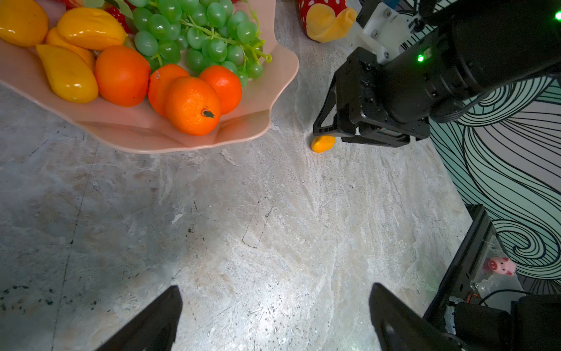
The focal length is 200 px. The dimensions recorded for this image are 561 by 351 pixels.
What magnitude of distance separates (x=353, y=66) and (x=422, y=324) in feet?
0.60

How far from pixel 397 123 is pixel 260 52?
0.496 ft

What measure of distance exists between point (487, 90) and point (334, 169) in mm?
175

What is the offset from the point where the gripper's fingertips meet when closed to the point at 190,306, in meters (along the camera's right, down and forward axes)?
(-0.075, 0.054, 0.081)

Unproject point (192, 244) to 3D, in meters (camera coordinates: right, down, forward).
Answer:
(-0.080, 0.057, 0.188)

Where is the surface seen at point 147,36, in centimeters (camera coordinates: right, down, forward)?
(-11.4, -11.9, 17.3)

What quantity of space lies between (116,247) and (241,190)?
4.64 inches

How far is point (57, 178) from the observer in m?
0.16

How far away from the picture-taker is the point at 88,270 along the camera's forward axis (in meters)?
0.15

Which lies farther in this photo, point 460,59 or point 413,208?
point 413,208

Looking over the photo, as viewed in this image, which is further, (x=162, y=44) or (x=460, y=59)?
(x=162, y=44)

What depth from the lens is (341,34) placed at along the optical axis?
0.32 metres

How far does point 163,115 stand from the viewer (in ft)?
0.57

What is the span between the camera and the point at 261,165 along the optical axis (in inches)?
9.50

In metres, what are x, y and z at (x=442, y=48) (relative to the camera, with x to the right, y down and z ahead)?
(0.115, -0.086, 0.136)

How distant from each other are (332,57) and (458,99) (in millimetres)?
270

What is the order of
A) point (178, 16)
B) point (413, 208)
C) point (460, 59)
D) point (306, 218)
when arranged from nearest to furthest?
1. point (460, 59)
2. point (178, 16)
3. point (306, 218)
4. point (413, 208)

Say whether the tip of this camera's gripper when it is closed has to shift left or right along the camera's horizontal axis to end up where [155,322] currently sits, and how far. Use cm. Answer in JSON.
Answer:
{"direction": "left", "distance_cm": 4.4}

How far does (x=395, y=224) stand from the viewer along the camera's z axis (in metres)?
0.32

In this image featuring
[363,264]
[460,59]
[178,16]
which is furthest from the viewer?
[363,264]

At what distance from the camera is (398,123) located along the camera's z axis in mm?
186

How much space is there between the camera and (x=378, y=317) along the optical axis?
0.09 metres

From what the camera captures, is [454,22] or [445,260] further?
[445,260]

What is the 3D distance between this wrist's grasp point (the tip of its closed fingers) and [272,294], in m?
0.13

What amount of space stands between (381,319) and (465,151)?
581 mm

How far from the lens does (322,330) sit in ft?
0.73

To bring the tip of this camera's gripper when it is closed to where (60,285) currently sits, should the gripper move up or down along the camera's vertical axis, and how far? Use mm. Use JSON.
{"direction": "down", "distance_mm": 21}
